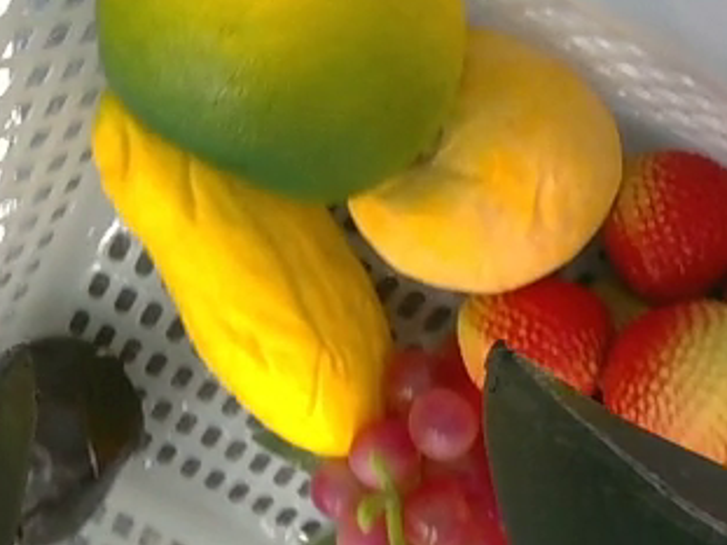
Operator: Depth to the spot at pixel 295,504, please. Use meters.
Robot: 0.318 meters
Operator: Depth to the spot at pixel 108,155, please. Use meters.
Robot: 0.213 meters
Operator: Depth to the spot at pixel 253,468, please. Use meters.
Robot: 0.314 meters
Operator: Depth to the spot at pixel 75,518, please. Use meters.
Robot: 0.262 meters
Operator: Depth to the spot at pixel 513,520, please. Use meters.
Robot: 0.135 meters
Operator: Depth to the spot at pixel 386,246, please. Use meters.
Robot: 0.214 meters
